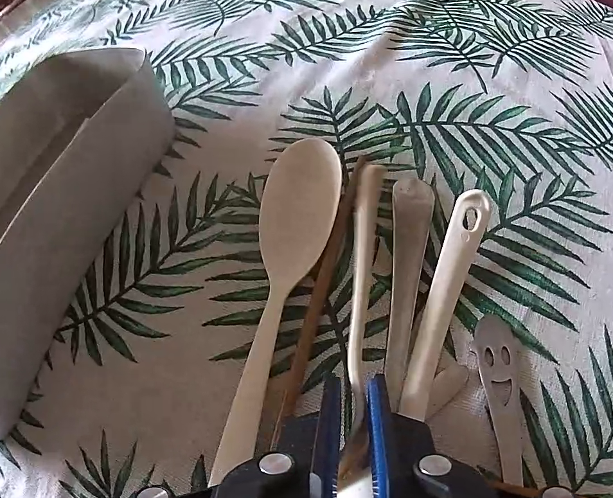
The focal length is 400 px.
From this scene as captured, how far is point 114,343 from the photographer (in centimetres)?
15.2

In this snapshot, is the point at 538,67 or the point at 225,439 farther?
the point at 538,67

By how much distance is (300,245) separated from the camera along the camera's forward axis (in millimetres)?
156

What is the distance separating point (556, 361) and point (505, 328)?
0.085ft

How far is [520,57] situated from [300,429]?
27.9 cm

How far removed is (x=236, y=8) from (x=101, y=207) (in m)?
0.234

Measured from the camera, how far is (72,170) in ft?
0.477

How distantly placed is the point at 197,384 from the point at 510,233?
0.476 feet

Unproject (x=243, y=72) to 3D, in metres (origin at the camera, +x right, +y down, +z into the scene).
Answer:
(-0.043, -0.115, 0.238)

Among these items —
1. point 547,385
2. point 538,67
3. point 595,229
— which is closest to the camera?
point 547,385

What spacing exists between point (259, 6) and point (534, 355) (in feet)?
1.083

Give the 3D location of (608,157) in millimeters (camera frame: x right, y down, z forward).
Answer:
(174, -60, 179)

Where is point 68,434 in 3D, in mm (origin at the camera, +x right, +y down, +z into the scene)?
(-104, 74, 132)

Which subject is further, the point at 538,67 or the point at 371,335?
the point at 538,67

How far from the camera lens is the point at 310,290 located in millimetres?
154

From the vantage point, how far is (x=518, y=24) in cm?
26.2

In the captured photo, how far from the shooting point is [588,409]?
11.5cm

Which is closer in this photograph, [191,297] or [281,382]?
[281,382]

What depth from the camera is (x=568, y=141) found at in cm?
18.5

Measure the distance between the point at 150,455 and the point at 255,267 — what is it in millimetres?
87

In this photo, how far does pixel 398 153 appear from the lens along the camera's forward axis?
0.608 ft

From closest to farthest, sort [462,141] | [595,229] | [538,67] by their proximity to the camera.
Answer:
[595,229] < [462,141] < [538,67]

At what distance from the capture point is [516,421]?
0.118 meters
